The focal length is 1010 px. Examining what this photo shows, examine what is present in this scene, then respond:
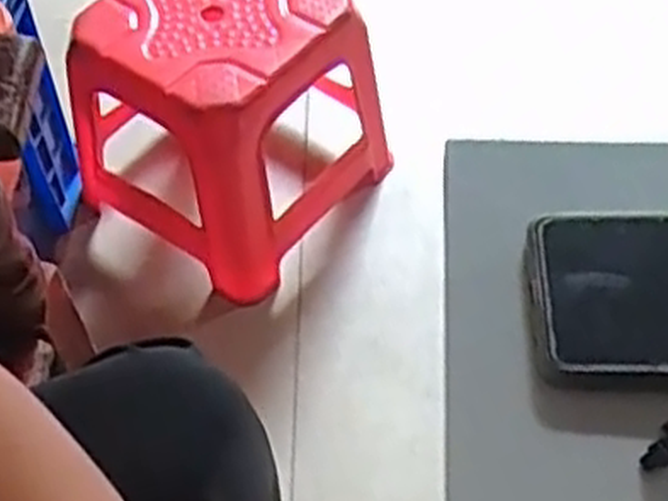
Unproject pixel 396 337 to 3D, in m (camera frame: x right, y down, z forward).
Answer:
(0.063, 0.087, 1.023)

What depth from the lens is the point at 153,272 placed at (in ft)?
3.579

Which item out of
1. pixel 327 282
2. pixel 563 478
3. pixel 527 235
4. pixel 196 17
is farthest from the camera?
pixel 327 282

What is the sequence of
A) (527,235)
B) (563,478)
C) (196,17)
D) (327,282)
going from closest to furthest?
(563,478) < (527,235) < (196,17) < (327,282)

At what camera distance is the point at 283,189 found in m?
1.015

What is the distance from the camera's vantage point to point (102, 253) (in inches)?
43.37

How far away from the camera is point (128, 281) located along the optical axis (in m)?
1.102

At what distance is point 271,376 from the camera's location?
3.245ft

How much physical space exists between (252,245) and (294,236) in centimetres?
5.8

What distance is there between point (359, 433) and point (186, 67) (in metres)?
0.381

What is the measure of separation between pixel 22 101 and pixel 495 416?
0.320 metres

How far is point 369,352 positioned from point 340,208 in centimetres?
16.5

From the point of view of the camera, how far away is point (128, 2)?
1002 mm

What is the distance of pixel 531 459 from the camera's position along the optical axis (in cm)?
36.8

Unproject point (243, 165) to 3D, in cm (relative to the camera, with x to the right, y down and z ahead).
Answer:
(-8.5, -8.0, 93.8)

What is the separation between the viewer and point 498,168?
449mm

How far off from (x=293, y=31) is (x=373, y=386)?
13.82 inches

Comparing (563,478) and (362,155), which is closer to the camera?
(563,478)

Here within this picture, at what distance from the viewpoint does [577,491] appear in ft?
1.178

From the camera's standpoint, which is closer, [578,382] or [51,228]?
[578,382]

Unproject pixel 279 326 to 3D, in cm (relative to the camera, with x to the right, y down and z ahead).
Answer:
(-5.6, 7.8, 103.2)

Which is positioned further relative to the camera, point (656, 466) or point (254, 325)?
point (254, 325)

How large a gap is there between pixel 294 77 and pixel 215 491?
0.593m
